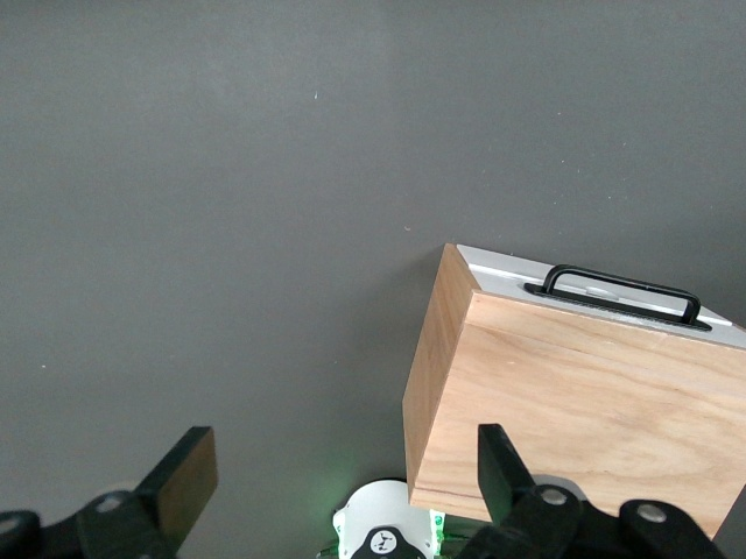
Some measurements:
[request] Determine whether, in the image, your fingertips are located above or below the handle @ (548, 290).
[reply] below
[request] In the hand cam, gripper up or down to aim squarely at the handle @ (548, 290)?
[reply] up
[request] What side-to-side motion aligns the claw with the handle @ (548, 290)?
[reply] 0.187 metres right
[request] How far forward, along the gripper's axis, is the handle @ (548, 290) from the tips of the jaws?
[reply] 0.305 metres
